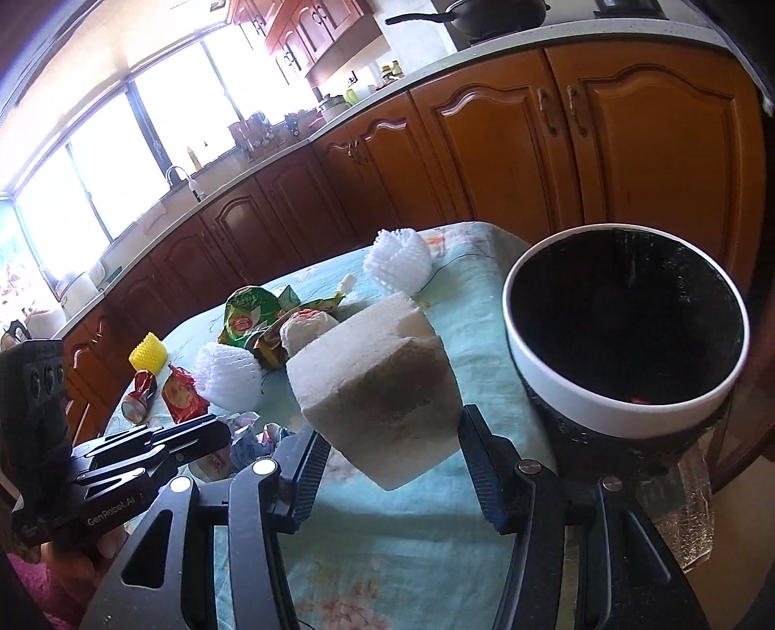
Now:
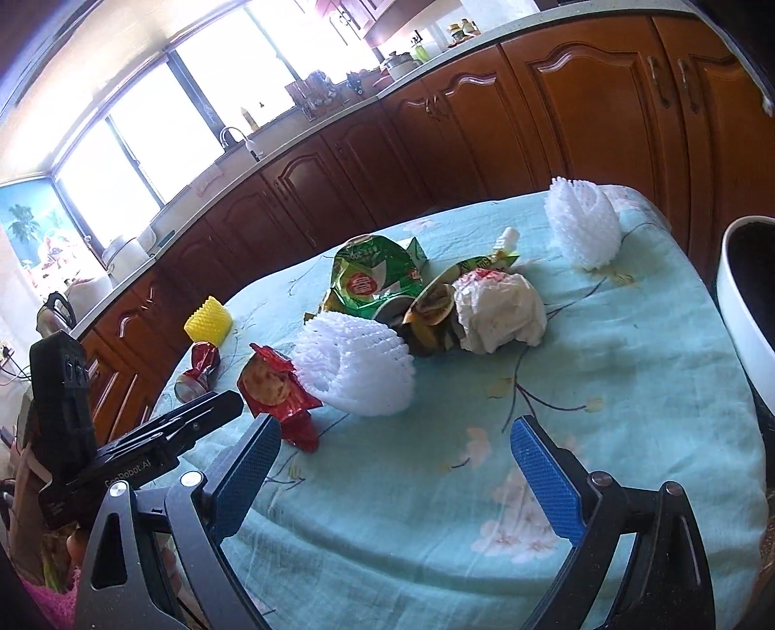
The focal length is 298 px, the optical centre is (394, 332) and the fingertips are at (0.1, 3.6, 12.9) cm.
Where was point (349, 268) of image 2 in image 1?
[235, 312]
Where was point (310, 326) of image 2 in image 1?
[201, 352]
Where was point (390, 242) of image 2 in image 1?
[264, 291]
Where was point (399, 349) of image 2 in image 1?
[251, 365]
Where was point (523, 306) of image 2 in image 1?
[321, 333]
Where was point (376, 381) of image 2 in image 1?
[233, 385]
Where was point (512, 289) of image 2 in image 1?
[314, 322]
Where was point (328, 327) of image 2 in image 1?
[207, 352]
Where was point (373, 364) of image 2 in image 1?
[230, 374]
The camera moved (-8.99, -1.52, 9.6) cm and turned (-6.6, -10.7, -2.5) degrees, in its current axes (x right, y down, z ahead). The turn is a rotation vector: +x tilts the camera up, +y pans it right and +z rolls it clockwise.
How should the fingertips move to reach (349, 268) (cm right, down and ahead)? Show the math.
In image 1: (235, 312)
Lens distortion: too large to triangulate
Depth by eye ≈ 25.6 cm
Right of the camera ≈ -4.0 cm
Down from the camera ≈ -5.7 cm
From the fingertips = (right, down, depth) - fingertips = (-4.0, -5.7, 25.6) - (0.1, 3.6, 12.9) = (-4.1, -9.3, 12.7) cm
Between the fingers? no
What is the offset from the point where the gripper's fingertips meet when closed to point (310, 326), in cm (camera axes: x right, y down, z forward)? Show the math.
In image 1: (201, 352)
Lens distortion: too large to triangulate
Depth by eye ≈ 18.9 cm
Right of the camera ≈ -5.5 cm
Down from the camera ≈ -0.4 cm
From the fingertips = (right, down, depth) - fingertips = (-5.5, -0.4, 18.9) - (0.1, 3.6, 12.9) = (-5.6, -4.0, 6.0) cm
Between the fingers? no
